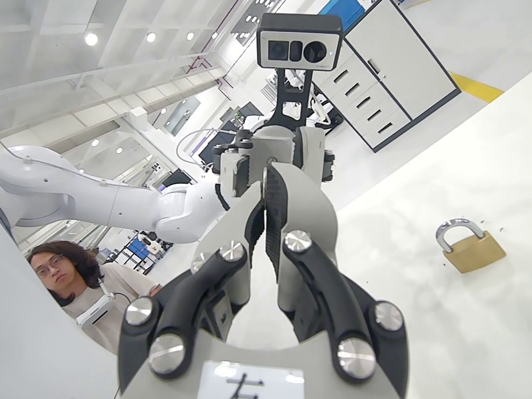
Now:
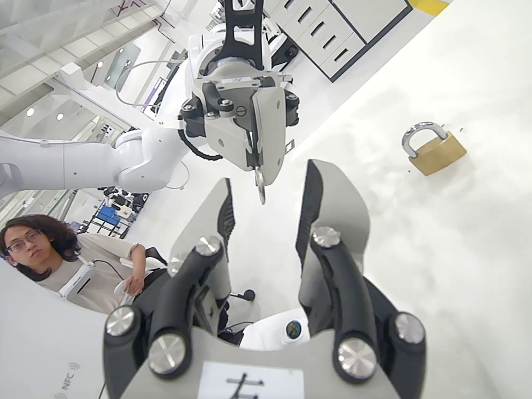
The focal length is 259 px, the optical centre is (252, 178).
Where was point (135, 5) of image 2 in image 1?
[202, 66]
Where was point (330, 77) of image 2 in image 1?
[373, 147]
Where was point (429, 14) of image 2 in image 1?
[478, 98]
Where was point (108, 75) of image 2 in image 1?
[168, 121]
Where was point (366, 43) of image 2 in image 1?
[411, 119]
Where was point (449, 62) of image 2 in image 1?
[492, 156]
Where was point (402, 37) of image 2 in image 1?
[452, 118]
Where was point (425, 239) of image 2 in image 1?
[456, 343]
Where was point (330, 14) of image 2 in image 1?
[377, 90]
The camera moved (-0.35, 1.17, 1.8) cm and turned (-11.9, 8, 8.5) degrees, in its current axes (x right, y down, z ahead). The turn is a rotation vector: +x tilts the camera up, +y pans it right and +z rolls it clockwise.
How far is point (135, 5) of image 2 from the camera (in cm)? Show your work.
Match in image 1: (202, 66)
Lens distortion: too large to triangulate
Estimated depth ≈ 536.7 cm
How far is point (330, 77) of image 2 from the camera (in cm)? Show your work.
Match in image 1: (373, 147)
Lens distortion: small
With the camera's turn undone = (373, 147) rotated by (11.9, -8, -8.5) degrees = (327, 78)
Parallax in x = 327 - 330 = -3 px, too small to triangulate
Estimated depth ≈ 191.2 cm
